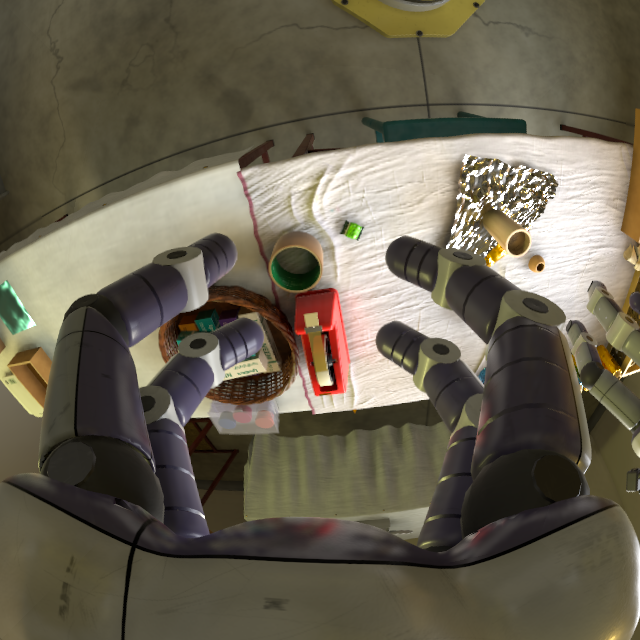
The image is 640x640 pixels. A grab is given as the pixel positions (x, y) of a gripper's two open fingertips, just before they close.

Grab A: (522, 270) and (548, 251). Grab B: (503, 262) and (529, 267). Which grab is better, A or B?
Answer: A

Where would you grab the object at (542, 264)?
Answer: [[522, 256], [547, 267]]

